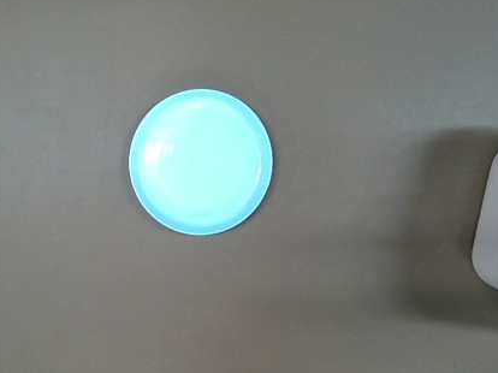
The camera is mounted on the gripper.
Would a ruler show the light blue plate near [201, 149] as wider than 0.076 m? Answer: Yes.
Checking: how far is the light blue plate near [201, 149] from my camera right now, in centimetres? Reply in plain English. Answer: The distance between the lens and the light blue plate near [201, 149] is 61.2 cm.
